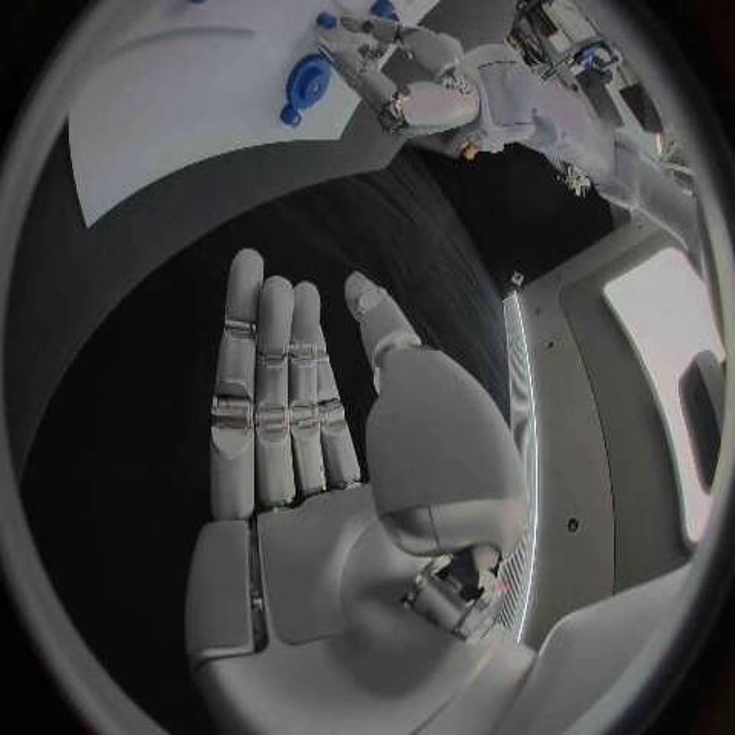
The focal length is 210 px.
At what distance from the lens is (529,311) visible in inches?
85.24

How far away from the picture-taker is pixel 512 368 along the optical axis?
197.4cm

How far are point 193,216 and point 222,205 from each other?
0.048 m

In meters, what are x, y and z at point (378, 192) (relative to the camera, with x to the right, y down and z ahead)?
(0.118, -0.934, 1.192)

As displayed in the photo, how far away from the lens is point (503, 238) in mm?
2266

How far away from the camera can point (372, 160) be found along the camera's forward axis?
51.4 cm

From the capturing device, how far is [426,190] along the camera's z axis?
182.5cm

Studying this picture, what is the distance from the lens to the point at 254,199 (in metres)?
0.266

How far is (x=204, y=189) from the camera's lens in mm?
165

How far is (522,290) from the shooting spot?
8.040ft

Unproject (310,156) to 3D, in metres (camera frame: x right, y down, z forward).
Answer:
(-0.093, -0.303, 0.292)

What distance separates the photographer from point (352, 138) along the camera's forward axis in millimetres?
342

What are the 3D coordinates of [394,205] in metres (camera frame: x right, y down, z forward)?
(0.228, -0.891, 1.256)

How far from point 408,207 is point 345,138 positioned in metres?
1.287

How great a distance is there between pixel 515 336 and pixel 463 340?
4.964 ft
